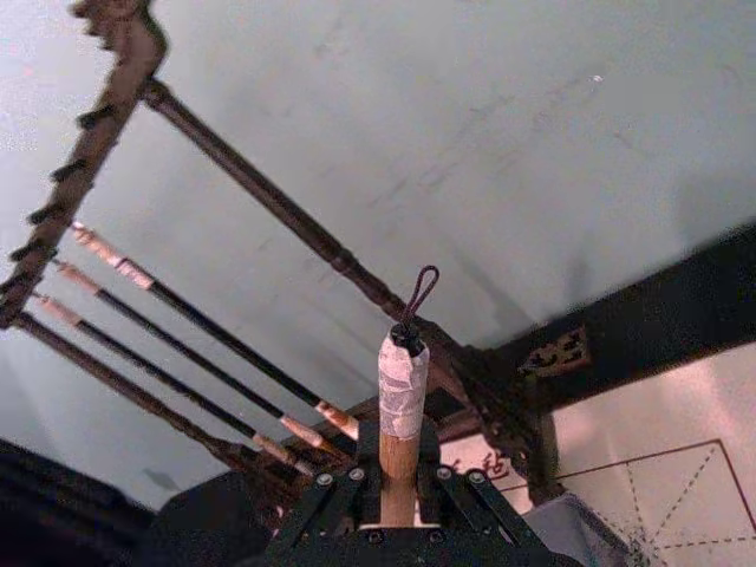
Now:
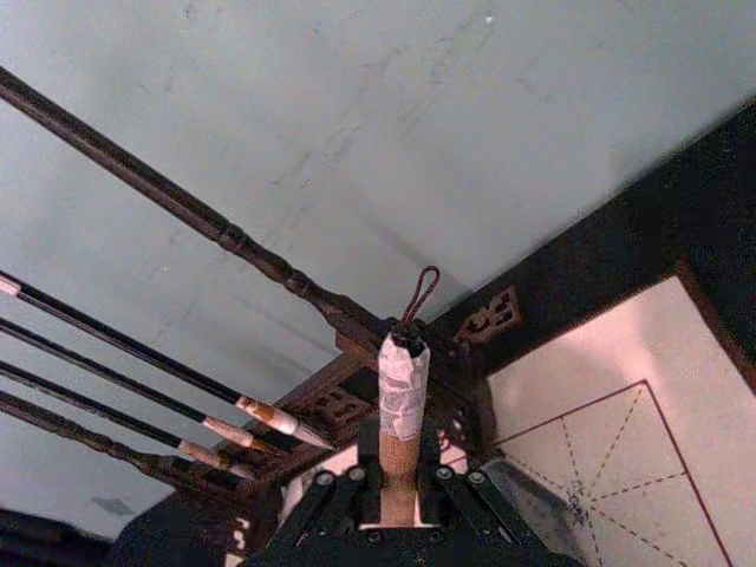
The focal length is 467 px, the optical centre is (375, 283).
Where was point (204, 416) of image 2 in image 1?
[282, 413]
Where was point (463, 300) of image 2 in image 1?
[530, 333]
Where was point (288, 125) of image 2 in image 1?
[391, 156]
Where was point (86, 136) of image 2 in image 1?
[238, 163]
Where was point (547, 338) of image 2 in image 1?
[616, 383]
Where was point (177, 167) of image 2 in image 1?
[282, 182]
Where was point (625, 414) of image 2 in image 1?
[695, 470]
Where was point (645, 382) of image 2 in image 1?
[719, 442]
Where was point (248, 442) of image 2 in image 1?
[318, 442]
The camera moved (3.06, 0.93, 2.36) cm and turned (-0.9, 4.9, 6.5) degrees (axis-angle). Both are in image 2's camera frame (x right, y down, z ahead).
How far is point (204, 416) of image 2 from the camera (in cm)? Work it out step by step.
In image 1: (282, 413)
Lens distortion: small
With the camera's turn undone = (282, 413) rotated by (0.9, -4.9, -6.5) degrees = (256, 420)
Disparity in x = 256 − 204 = 52 px
Pixels from centre = 256 − 375 = -119 px
Depth = (focal length × move right − pixels from centre × move ahead) ÷ disparity = (467 × 3.06 − (-119) × 2.36) ÷ 52 = (1429.02 − (-280.84)) ÷ 52 = 1709.86 ÷ 52 = 32.9 cm
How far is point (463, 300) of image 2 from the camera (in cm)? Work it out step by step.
In image 1: (530, 333)
Lens distortion: small
With the camera's turn undone = (530, 333) rotated by (0.9, -4.9, -6.5) degrees = (491, 309)
Disparity in x = 491 − 463 = 28 px
Pixels from centre = 491 − 375 = 116 px
Depth = (focal length × move right − pixels from centre × move ahead) ÷ disparity = (467 × 3.06 − 116 × 2.36) ÷ 28 = (1429.02 − 273.76) ÷ 28 = 1155.26 ÷ 28 = 41.3 cm
